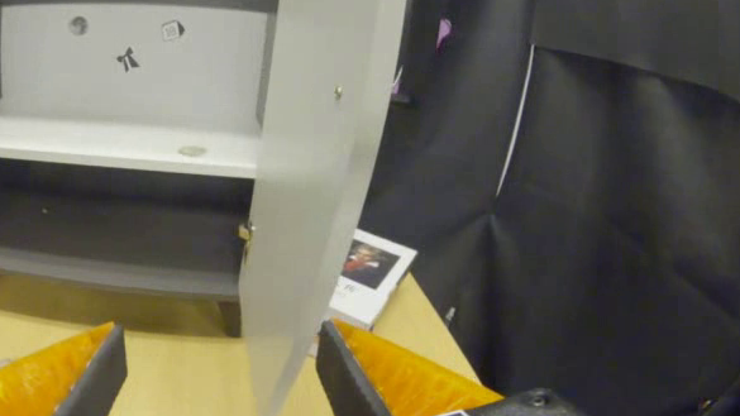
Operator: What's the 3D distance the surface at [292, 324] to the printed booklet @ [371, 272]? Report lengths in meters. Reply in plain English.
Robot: The Euclidean distance from the surface at [292, 324] to the printed booklet @ [371, 272] measures 0.409 m.
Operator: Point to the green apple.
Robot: I can't see the green apple here.
